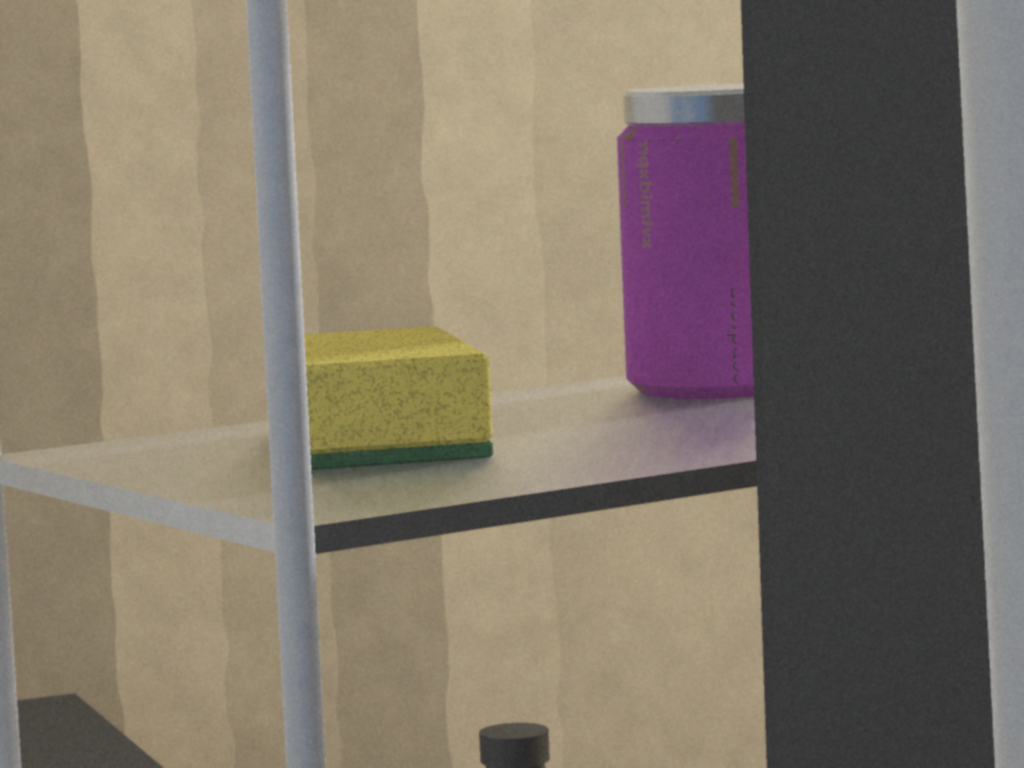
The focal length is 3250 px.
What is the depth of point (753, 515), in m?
4.107
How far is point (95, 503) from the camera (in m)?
1.227
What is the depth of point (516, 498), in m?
1.150
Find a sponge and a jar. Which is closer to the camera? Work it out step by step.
Sponge: pixel (396, 398), depth ≈ 123.4 cm
Jar: pixel (685, 242), depth ≈ 137.4 cm
Compare the depths: 123.4 < 137.4
Closer: sponge
